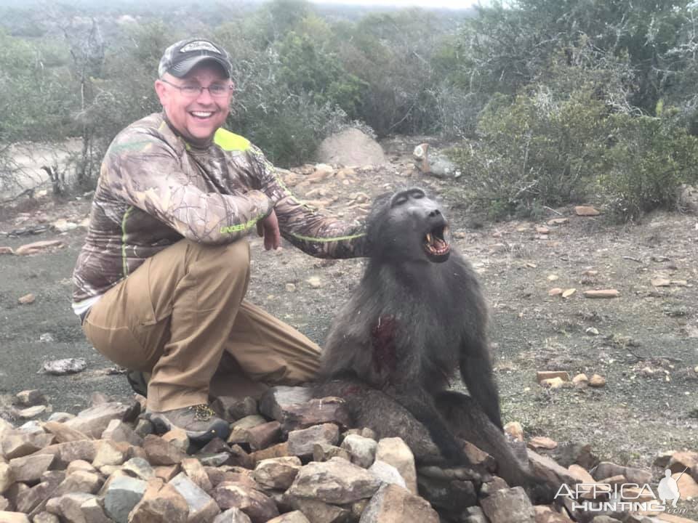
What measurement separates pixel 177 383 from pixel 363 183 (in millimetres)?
5890

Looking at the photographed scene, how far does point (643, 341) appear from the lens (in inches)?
153

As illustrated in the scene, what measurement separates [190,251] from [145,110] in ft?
23.3

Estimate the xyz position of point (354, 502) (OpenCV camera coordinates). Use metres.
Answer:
(0.02, 0.68, 1.93)

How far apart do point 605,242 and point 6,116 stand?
7.62 metres

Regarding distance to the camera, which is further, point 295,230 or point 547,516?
point 295,230

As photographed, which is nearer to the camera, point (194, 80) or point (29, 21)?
point (194, 80)

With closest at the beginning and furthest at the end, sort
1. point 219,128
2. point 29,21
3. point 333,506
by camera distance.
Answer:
1. point 333,506
2. point 219,128
3. point 29,21

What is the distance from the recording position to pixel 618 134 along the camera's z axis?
6605 millimetres

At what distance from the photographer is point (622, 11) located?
31.6 feet

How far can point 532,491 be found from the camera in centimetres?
243

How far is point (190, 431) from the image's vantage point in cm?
254

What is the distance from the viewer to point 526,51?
1011 cm

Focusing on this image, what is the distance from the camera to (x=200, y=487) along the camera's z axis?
199 cm

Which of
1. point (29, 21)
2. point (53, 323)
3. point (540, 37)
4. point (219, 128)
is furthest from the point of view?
point (29, 21)

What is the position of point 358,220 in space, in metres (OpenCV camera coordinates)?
(0.04, -0.18, 2.97)

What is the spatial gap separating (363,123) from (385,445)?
9.26 meters

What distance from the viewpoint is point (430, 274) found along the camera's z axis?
8.57 feet

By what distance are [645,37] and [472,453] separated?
8.73m

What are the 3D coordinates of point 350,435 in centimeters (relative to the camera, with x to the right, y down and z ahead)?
(0, 58, 228)

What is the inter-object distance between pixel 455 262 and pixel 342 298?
8.08ft

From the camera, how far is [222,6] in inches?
1474
